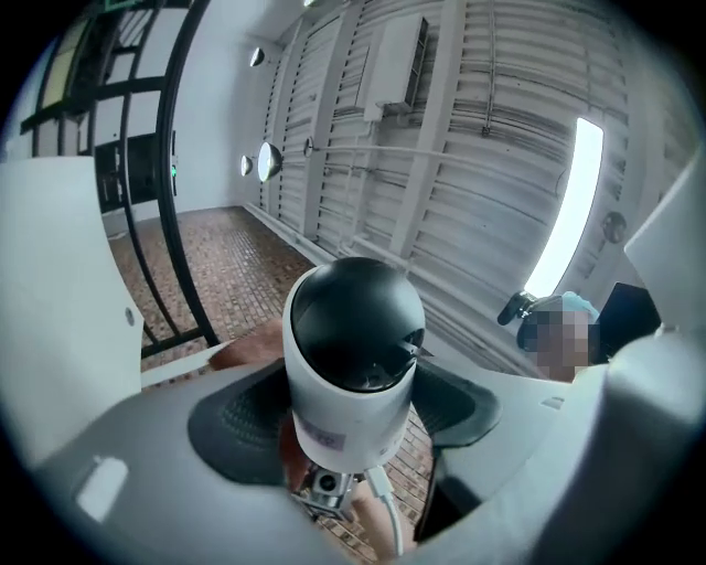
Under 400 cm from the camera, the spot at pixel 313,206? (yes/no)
Yes.
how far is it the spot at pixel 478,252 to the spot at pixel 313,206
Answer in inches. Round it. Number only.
102
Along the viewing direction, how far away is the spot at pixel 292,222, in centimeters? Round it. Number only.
373
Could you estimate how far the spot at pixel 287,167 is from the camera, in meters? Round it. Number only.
3.37
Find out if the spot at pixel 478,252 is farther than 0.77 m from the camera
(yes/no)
Yes.
